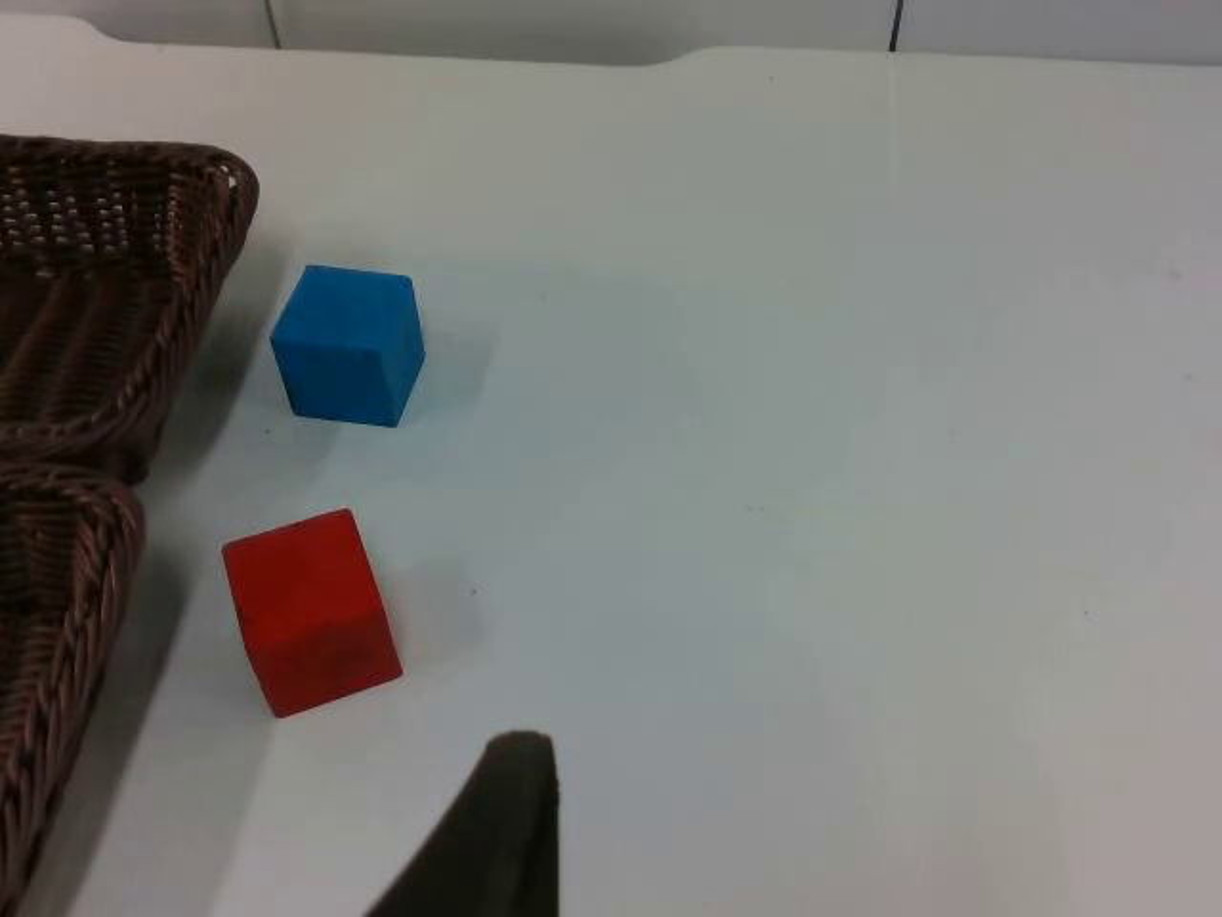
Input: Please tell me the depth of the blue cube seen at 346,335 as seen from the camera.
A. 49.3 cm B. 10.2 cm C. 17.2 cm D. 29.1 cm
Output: A
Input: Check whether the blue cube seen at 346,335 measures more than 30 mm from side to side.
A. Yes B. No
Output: A
